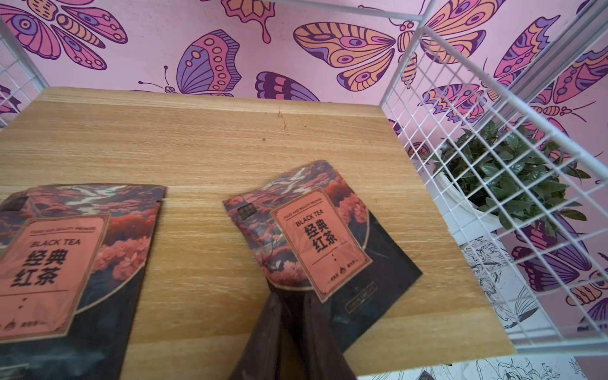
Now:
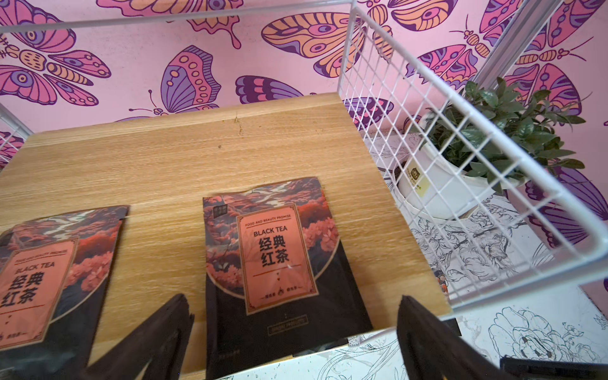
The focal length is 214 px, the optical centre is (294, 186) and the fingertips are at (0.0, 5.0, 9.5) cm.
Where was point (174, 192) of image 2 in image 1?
[217, 180]
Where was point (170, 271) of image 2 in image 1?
[217, 269]
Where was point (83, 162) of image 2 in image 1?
[109, 129]
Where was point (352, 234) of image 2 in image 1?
[410, 254]
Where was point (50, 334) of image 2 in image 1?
[75, 327]
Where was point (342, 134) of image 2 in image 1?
[389, 149]
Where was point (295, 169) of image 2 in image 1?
[345, 177]
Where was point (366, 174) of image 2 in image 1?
[417, 195]
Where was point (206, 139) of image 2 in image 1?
[248, 129]
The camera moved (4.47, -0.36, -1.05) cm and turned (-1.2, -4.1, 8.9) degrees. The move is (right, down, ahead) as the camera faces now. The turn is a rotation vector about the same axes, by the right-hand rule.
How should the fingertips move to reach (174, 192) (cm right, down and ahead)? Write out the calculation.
Same point in image 1: (217, 180)
Lens distortion: small
Corrected for the turn = (217, 180) rotated by (1.2, 4.1, -8.9) degrees = (233, 186)
Parallax in x = 233 − 174 = 59 px
Pixels from centre = 233 − 294 = -61 px
Depth = (focal length × move right − pixels from centre × move ahead) ÷ parallax = (214 × 4.47 − (-61) × (-1.05)) ÷ 59 = (956.58 − 64.05) ÷ 59 = 892.53 ÷ 59 = 15.1 cm
Right of the camera = (x − centre x) × depth ÷ focal length = (174 − 294) × 15.1 ÷ 214 = -8.5 cm
Down from the camera = (y − centre y) × depth ÷ focal length = (192 − 186) × 15.1 ÷ 214 = 0.4 cm
Offset = (right, down, depth) − fingertips = (-8.5, 0.4, 15.1) − (0.0, 5.0, 9.5) = (-8.5, -4.6, 5.6) cm
If I closed now, would that point be between the fingertips? no
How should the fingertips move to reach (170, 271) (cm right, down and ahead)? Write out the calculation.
Same point in image 1: (217, 269)
Lens distortion: small
Corrected for the turn = (217, 269) rotated by (1.2, 4.1, -8.9) degrees = (247, 272)
Parallax in x = 247 − 170 = 77 px
Pixels from centre = 247 − 294 = -47 px
Depth = (focal length × move right − pixels from centre × move ahead) ÷ parallax = (214 × 4.47 − (-47) × (-1.05)) ÷ 77 = (956.58 − 49.35) ÷ 77 = 907.23 ÷ 77 = 11.8 cm
Right of the camera ≈ -6.8 cm
Down from the camera ≈ 4.4 cm
Offset = (right, down, depth) − fingertips = (-6.8, 4.4, 11.8) − (0.0, 5.0, 9.5) = (-6.8, -0.6, 2.3) cm
If I closed now, would that point be between the fingertips? no
